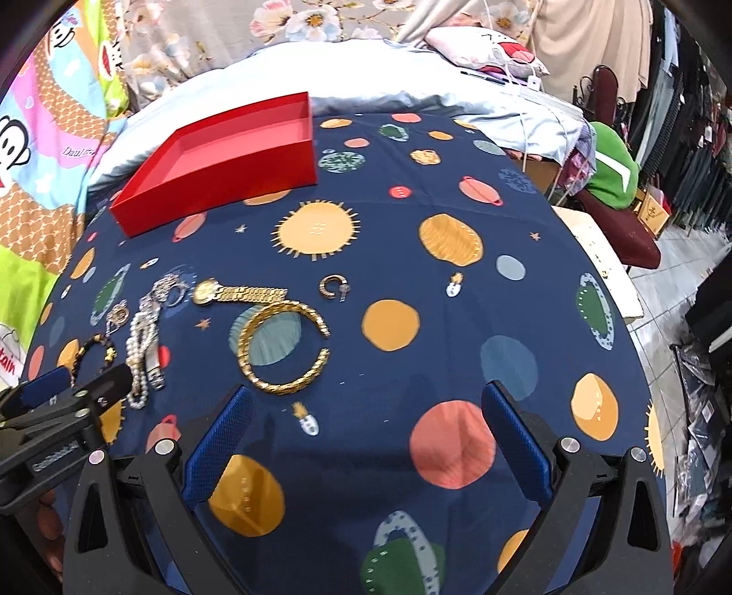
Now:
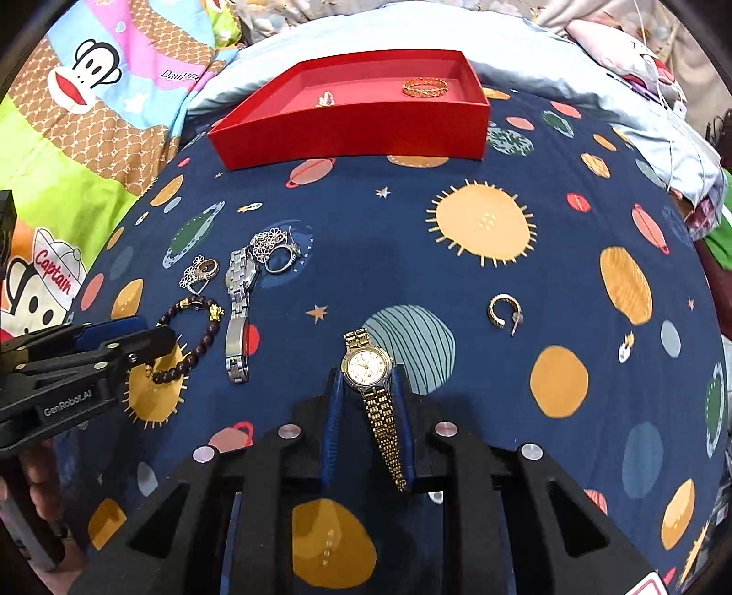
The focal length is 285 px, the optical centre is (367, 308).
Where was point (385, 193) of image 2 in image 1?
[243, 229]
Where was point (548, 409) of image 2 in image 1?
[385, 345]
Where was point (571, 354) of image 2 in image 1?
[396, 301]
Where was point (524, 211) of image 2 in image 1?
[349, 212]
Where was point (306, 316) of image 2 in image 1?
[196, 328]
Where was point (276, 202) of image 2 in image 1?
[167, 255]
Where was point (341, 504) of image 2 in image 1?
[245, 455]
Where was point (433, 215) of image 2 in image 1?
[277, 235]
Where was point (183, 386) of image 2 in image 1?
[122, 406]
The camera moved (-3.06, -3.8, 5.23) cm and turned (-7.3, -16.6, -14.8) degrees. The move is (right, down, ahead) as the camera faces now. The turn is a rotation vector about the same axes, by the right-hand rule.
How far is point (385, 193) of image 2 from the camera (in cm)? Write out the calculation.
Match in image 1: (243, 229)
Lens distortion: too large to triangulate
Depth: about 18.2 cm
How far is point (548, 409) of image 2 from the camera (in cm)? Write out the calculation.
Match in image 1: (385, 345)
Lens distortion: too large to triangulate
Depth: about 10.7 cm
